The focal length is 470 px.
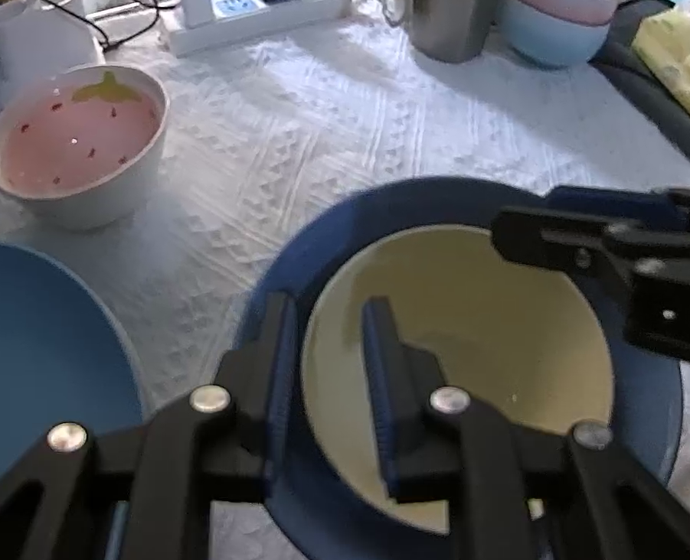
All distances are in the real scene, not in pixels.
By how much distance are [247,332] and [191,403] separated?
0.07m

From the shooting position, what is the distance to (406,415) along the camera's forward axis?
0.08 metres

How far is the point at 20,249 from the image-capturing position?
18.8cm

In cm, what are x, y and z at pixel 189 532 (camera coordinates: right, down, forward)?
(-2.0, 3.6, 5.6)

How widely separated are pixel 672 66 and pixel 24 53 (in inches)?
23.48

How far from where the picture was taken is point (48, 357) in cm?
19.4

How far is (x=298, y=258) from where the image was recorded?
6.70 inches

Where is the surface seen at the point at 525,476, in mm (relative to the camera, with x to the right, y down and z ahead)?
(31, 35, 73)

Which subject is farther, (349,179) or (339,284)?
(349,179)

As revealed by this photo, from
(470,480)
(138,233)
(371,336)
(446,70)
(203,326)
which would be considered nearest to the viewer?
(470,480)

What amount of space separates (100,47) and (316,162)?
242mm

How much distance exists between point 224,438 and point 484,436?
4.4 centimetres

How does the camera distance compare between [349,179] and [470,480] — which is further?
[349,179]

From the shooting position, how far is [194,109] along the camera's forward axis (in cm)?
32.1

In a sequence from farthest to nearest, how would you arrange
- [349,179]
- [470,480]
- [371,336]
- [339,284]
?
[349,179] → [339,284] → [371,336] → [470,480]

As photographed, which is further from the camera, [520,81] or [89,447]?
[520,81]

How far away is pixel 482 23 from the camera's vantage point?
350 mm

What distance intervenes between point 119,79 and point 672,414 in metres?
0.35

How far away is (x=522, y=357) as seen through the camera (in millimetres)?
183

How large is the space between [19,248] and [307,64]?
0.900 feet

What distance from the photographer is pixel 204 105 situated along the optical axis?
324 millimetres

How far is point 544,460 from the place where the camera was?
0.07 meters

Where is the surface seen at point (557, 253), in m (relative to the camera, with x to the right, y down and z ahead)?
(0.065, -0.006, 0.134)
